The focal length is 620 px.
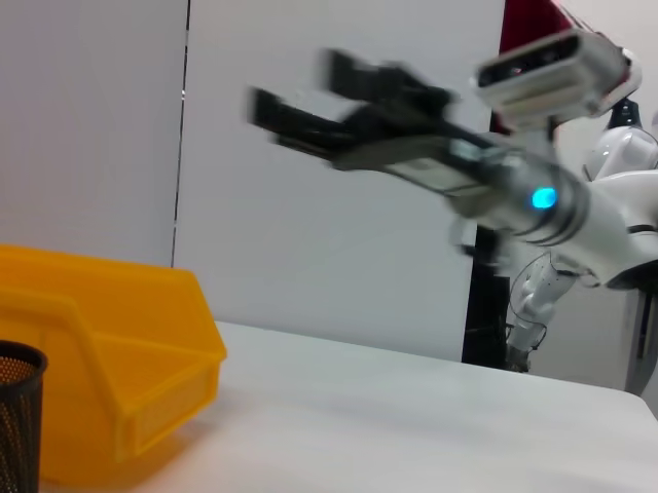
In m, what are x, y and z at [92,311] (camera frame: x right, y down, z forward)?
(-0.186, 0.051, 0.509)

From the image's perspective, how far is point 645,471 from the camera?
495 millimetres

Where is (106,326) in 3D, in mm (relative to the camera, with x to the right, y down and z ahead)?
(-173, 62, 507)

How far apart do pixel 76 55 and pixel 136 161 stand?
14.1cm

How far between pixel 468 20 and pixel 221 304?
1.568 ft

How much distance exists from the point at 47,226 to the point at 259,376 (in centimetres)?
33.2

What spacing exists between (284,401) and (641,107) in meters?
2.27

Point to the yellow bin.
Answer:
(114, 350)

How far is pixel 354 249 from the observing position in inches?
31.61

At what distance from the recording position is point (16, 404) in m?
0.28

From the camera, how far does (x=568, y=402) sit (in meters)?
0.65

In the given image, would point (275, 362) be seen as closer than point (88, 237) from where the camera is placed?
Yes

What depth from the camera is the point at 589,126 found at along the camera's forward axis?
241.1 centimetres

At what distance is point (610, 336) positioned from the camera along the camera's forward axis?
231.1cm

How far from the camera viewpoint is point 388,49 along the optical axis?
2.531ft

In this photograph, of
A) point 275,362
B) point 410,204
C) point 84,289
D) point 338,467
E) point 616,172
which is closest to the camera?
point 338,467

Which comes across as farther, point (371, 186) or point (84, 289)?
point (371, 186)

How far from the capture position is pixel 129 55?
782 millimetres
